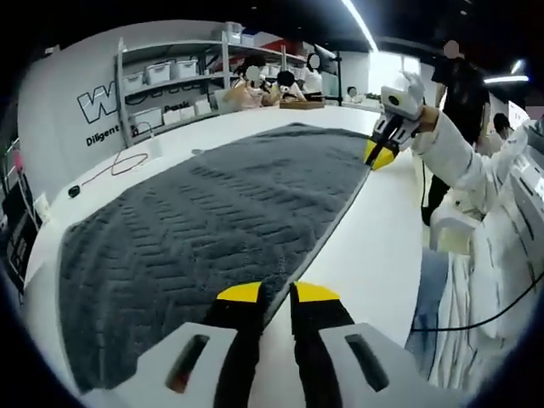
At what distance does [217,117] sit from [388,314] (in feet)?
4.135

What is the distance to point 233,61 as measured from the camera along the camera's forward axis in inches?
94.51

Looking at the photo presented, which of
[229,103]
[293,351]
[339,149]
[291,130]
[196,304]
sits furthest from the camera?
[229,103]

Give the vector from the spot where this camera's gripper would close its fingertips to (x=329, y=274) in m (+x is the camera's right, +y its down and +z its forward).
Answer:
(0.044, 0.004, 0.004)

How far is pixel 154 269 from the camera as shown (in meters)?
0.127

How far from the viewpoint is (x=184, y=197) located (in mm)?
226

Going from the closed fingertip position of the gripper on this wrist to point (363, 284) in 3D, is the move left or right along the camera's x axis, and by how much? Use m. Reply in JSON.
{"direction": "right", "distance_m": 0.069}

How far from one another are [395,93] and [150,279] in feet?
1.335

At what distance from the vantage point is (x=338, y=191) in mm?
222

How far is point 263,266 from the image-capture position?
0.135 metres

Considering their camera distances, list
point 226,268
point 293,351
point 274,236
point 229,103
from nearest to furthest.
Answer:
point 293,351 < point 226,268 < point 274,236 < point 229,103

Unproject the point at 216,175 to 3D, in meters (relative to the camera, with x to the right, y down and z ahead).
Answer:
(-0.096, -0.046, 0.278)

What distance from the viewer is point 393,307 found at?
95 mm

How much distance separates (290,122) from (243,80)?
43.99 inches

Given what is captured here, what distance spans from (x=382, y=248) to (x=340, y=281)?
5.7cm

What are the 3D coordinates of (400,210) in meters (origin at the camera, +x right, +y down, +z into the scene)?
(0.157, 0.008, 0.188)

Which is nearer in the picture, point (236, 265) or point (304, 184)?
point (236, 265)

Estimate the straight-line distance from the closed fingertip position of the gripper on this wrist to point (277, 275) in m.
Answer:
0.006

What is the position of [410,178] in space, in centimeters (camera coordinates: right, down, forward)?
(24.8, -4.8, 26.2)

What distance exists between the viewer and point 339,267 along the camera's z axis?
0.134 meters

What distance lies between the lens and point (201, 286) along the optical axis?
11.9 cm

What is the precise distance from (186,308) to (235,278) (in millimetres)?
45

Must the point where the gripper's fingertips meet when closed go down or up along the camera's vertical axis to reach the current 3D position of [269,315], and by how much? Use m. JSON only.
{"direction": "down", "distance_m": 0.023}

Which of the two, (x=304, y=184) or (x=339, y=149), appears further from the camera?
(x=339, y=149)

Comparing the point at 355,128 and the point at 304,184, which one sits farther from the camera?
the point at 355,128

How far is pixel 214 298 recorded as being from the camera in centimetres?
11.1

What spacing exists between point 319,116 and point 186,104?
2453 mm
